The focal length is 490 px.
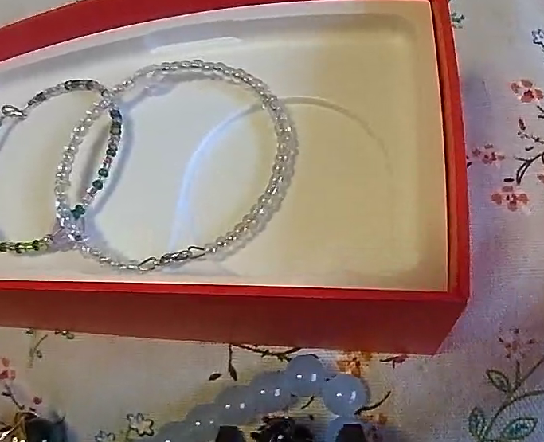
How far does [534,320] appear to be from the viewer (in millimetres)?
119

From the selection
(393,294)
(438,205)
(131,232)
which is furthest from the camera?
(131,232)

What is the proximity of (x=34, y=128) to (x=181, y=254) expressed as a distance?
0.075 meters

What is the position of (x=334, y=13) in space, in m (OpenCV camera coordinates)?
(0.017, -0.058, 0.128)

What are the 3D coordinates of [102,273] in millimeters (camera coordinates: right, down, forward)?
(-42, 12, 118)

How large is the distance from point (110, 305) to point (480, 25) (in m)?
0.162

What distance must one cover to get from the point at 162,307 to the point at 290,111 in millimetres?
60

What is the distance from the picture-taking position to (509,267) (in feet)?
0.424

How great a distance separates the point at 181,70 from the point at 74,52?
0.043m

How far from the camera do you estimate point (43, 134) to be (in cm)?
14.3

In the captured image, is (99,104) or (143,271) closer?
(143,271)

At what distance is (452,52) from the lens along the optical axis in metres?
0.100

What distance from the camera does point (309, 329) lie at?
0.108 meters

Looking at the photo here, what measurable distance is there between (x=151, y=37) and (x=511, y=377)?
0.143m

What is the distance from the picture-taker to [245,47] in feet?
0.444

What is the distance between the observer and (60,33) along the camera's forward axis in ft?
0.483

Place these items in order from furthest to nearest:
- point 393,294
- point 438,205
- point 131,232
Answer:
point 131,232 → point 438,205 → point 393,294

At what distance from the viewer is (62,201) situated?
0.417ft

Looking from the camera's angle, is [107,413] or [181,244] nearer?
[181,244]

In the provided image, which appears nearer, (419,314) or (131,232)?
(419,314)

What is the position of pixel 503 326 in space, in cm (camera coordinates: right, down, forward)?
(6.4, 2.7, 12.2)

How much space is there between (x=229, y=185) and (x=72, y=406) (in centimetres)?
9.1

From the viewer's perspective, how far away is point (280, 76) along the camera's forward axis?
0.130 metres
